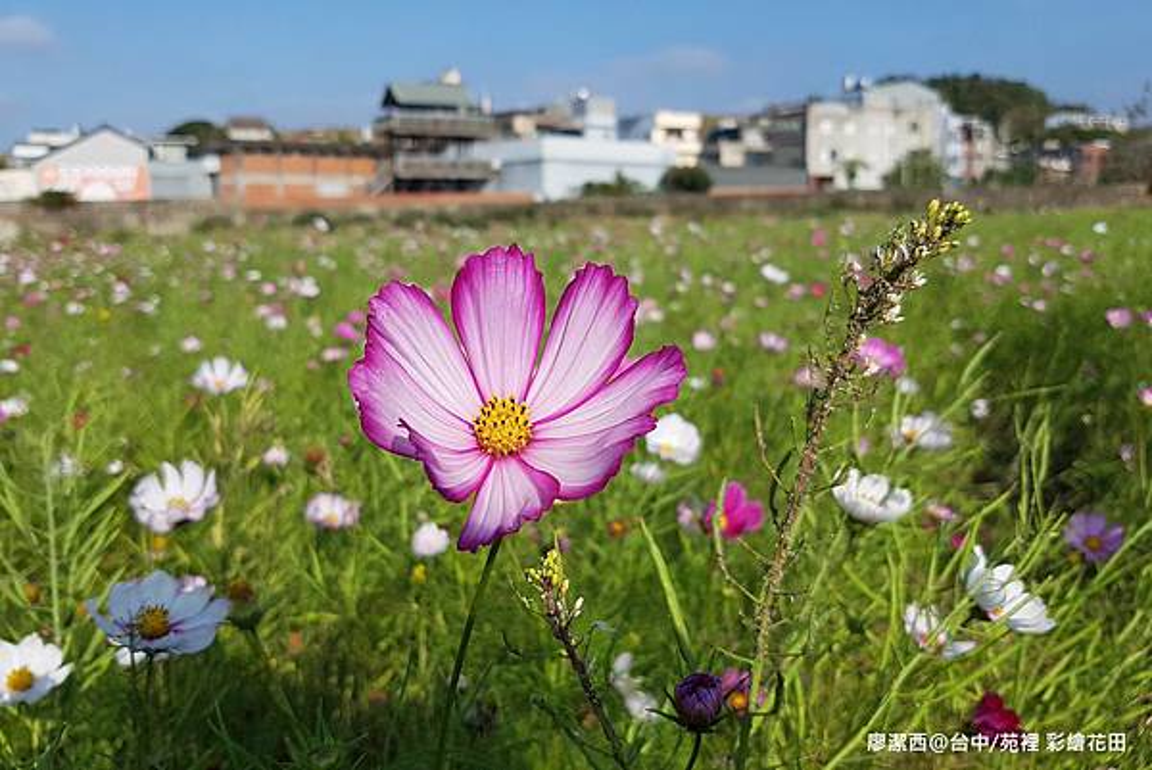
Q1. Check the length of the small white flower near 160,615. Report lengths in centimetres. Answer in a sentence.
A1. It measures roughly 6.8 centimetres.

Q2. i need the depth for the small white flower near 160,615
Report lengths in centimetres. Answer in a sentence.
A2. Its depth is about 63.5 centimetres.

